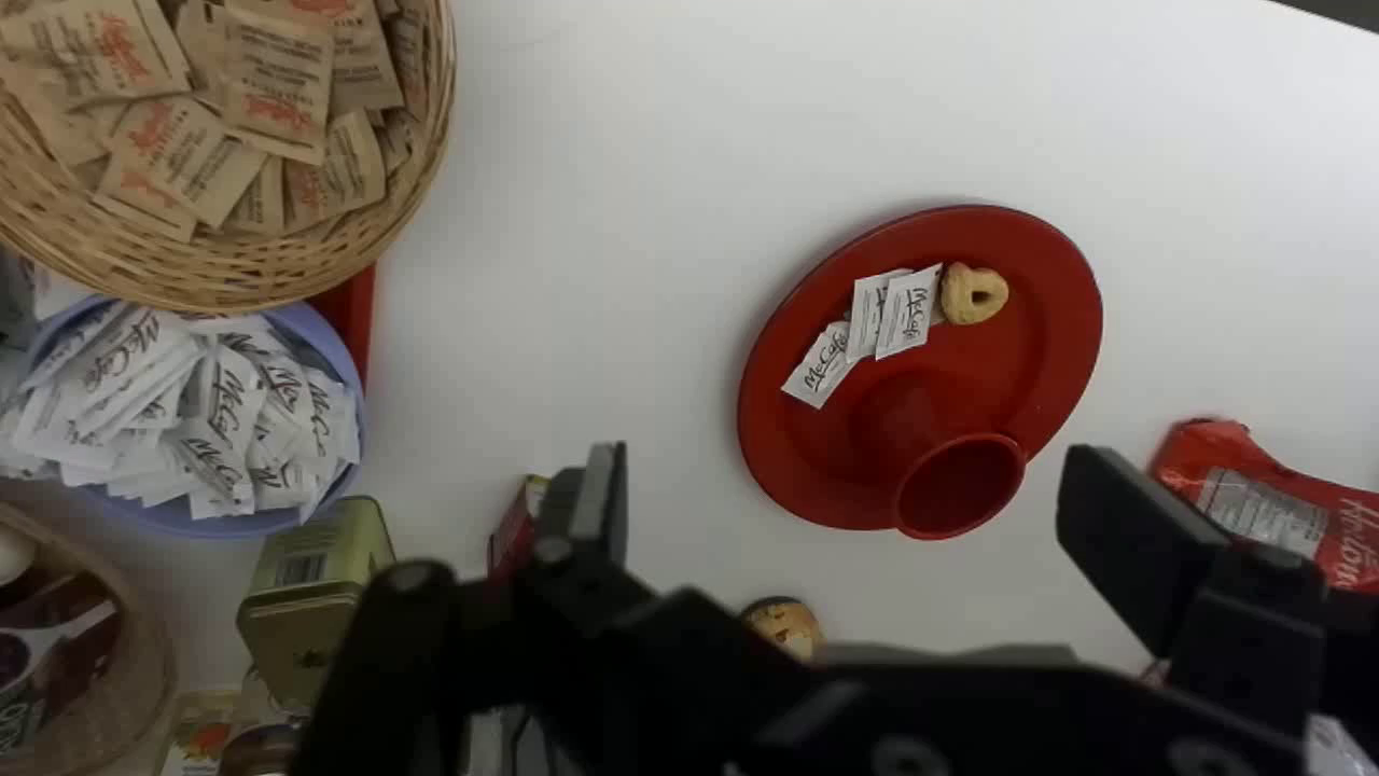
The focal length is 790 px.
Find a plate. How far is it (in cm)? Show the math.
Location: (1052, 308)
Endpoints: (742, 448), (1092, 274)
Apparent size = √((1092 − 742)² + (448 − 274)²) = 391 px
Real size ≈ 25.6 cm
Distance from the camera = focal length × real size ÷ apparent size = 790 × 25.6 ÷ 391 = 51.7 cm
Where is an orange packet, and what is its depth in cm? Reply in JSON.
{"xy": [1271, 512], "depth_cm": 59.9}
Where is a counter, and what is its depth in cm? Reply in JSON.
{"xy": [583, 216], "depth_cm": 44.5}
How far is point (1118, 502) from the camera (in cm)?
14.0
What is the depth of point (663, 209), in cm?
45.1
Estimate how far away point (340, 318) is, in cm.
44.6
